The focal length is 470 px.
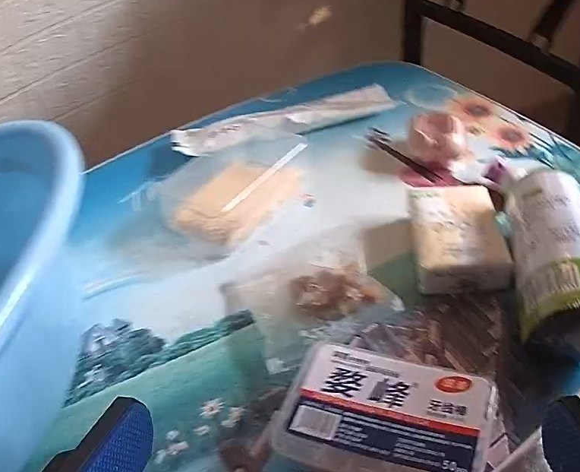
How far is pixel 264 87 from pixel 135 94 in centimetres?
24.5

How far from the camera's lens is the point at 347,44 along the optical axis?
2.861 ft

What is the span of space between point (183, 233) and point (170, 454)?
146 mm

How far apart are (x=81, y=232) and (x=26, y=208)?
60 mm

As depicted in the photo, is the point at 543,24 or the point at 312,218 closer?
the point at 312,218

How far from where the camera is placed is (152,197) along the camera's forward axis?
1.087 feet

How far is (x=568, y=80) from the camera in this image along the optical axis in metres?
0.51

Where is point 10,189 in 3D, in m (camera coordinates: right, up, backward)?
(-0.179, 0.032, -0.259)

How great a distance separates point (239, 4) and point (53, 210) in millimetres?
688

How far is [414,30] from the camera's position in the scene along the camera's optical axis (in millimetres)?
778

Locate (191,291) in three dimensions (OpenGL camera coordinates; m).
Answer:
(-0.055, -0.030, -0.257)

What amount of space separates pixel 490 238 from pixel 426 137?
3.88 inches

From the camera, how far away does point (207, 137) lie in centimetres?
35.3

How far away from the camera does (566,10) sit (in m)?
0.51

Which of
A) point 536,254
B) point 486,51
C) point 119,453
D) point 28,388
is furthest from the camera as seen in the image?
point 486,51

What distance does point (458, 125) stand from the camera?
301mm

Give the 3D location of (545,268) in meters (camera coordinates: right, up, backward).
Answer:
(0.109, -0.013, -0.179)

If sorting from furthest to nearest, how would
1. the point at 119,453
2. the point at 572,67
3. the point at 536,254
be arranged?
the point at 572,67 > the point at 536,254 > the point at 119,453

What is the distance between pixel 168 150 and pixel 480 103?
0.27 m

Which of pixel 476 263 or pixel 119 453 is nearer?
pixel 119 453

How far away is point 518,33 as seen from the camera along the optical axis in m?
1.01

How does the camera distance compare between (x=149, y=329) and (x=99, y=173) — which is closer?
(x=149, y=329)

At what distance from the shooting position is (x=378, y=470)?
14.5 cm
